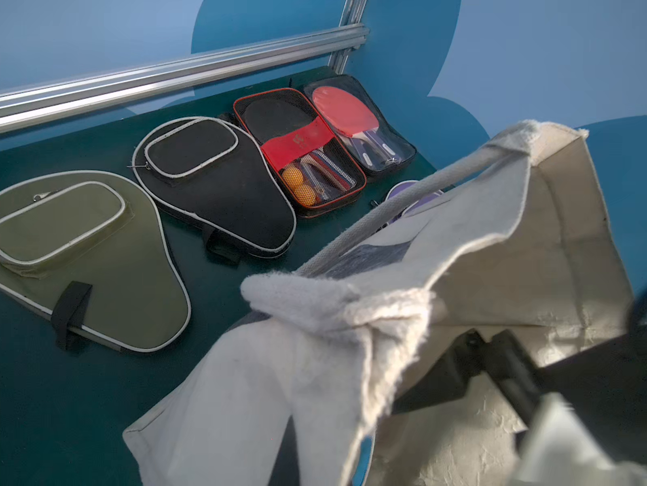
(1) How far away from the viewer does the surface at (207,86) sit?
1) 108.1 centimetres
2) 51.3 centimetres
Solution: 2)
(2) Range to the surface at (163,391)?
1) 54.1 centimetres
2) 28.5 centimetres
Solution: 2)
(3) If you measured straight from the surface at (322,221) to the surface at (163,391) with a ruler, what would you get?
1) 59.6 centimetres
2) 17.4 centimetres
3) 32.2 centimetres
Solution: 3)
(4) Let me know whether the surface at (322,221) is farther from the camera than 64 centimetres.
1) No
2) Yes
Solution: 1)
(5) What's the distance to the surface at (6,106) from the camera position?
1) 51.2 centimetres
2) 33.0 centimetres
Solution: 2)
